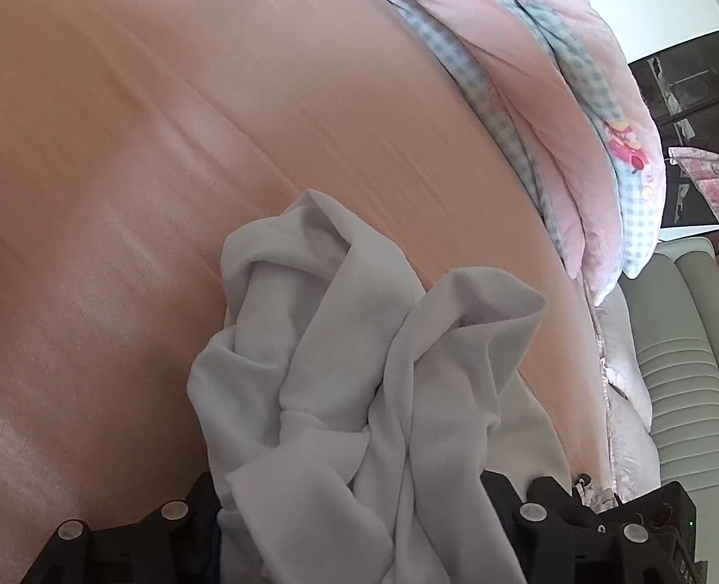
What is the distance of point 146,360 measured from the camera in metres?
0.115

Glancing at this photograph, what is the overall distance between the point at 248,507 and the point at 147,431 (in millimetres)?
62

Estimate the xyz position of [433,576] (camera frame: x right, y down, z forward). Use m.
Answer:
(0.017, 0.061, 0.063)

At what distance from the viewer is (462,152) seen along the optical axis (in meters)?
0.500

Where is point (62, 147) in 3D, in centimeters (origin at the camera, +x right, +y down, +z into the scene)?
(-12.2, -6.6, 11.2)

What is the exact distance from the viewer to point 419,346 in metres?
0.096

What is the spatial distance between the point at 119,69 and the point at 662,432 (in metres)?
1.317

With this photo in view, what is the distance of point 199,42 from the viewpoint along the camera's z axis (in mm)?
197

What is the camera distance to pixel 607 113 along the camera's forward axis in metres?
0.558

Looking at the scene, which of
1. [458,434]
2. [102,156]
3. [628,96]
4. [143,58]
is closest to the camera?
[458,434]

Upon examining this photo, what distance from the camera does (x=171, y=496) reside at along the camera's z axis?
10.0 centimetres

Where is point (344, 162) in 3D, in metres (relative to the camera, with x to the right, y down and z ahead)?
(-0.010, -0.094, 0.258)

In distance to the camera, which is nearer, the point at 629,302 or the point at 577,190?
the point at 577,190

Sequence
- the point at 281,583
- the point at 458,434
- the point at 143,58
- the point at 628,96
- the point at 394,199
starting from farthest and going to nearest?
the point at 628,96
the point at 394,199
the point at 143,58
the point at 458,434
the point at 281,583

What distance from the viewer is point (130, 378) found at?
0.108m

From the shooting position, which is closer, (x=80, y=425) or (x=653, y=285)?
(x=80, y=425)

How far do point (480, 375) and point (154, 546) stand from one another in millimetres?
92

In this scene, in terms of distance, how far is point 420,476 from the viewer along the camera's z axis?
7.7 cm

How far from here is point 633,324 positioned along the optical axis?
43.36 inches

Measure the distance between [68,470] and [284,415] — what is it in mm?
76

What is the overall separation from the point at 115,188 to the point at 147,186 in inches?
0.61

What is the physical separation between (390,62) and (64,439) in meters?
0.545

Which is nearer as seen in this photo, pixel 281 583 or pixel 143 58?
pixel 281 583
